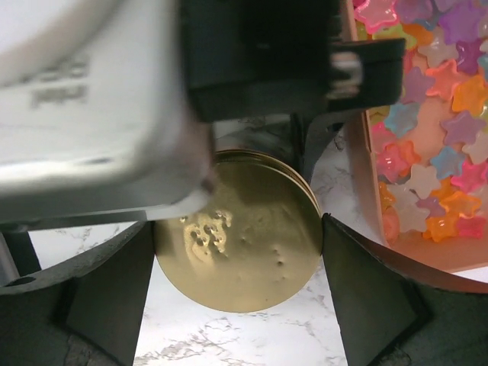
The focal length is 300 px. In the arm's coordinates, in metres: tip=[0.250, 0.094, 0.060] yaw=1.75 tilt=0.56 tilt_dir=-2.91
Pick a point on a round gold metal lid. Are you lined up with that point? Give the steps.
Round gold metal lid: at (239, 255)
Where the gripper would land: (238, 225)
Offset right in the image ≈ 0.000 m
Offset up in the image ≈ -0.011 m
Image right, in the arm's axes = (cos(yaw), sin(yaw)) = (cos(1.75), sin(1.75)) = (-0.178, 0.984)
Image up, in the arm's axes = (-sin(yaw), cos(yaw)) = (-0.984, -0.178)
Move = offset right × image right + offset up × image up = 0.000 × (-0.178, 0.984) + (-0.011) × (-0.984, -0.178) = (0.011, 0.002) m
Target = tip + move = (0.250, 0.094) + (0.011, 0.002) = (0.261, 0.096) m
Distance to move = √(0.011² + 0.002²) = 0.011 m
Lined up (within 0.02 m)? 0.011 < 0.02, so yes
